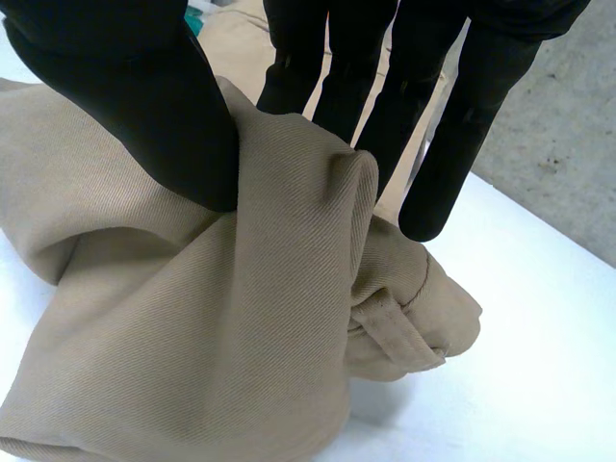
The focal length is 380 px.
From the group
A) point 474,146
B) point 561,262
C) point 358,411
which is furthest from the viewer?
point 561,262

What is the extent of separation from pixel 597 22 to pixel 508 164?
0.201 metres

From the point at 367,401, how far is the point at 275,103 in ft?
0.763

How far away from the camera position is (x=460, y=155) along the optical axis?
0.120 metres

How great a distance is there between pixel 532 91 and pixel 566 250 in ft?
0.755

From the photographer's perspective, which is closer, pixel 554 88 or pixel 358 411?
pixel 358 411

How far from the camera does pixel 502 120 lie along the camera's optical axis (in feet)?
1.880

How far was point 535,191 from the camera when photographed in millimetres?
574

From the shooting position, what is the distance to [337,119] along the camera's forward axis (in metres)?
0.143

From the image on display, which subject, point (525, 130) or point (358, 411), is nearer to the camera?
point (358, 411)

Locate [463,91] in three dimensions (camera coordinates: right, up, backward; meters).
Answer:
(0.049, 0.042, -0.116)

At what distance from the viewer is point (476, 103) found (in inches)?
4.53

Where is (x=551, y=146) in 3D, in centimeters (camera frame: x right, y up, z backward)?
(35.8, 11.8, -54.6)

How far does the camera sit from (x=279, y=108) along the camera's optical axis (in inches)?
5.49

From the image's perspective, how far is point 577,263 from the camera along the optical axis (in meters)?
0.508

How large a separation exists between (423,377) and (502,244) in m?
0.254

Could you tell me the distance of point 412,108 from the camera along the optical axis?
13.3 cm
